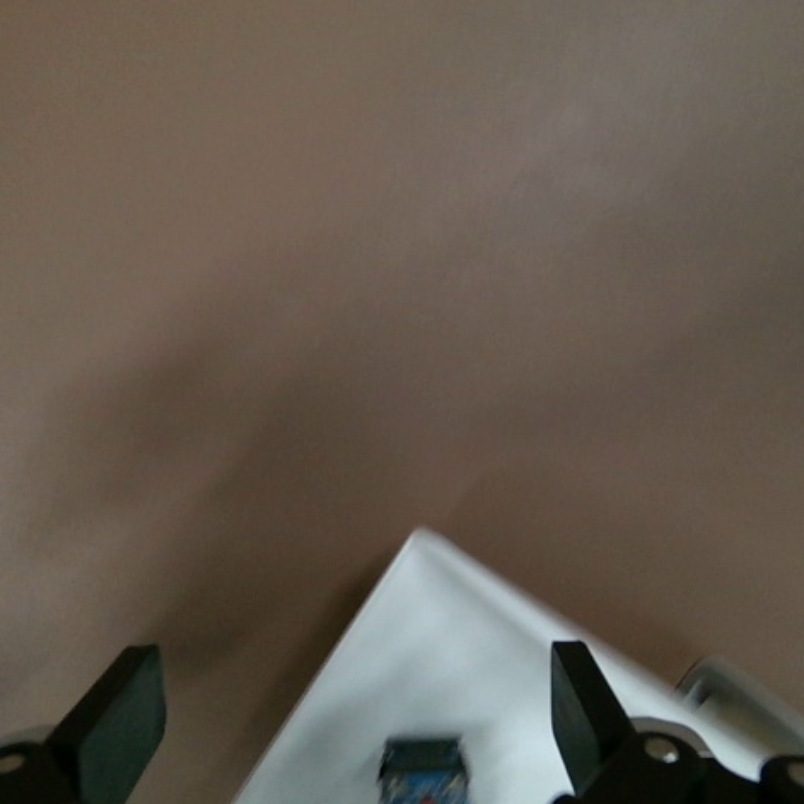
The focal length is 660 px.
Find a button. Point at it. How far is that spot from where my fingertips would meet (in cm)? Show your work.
Where the fingertips would meet: at (356, 652), depth: about 16.4 cm
Button: at (422, 777), depth: about 31.4 cm
Forward = object depth - fingertip depth = 31.4 - 16.4 = 15.0 cm
Right of the fingertips: about 2.2 cm
Down from the fingertips: about 11.5 cm
Distance = sqrt(forward^2 + right^2 + down^2) = sqrt(15.0^2 + 2.2^2 + 11.5^2) = 19.0 cm
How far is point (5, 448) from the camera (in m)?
0.35
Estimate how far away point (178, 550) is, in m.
0.35
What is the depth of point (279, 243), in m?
0.35
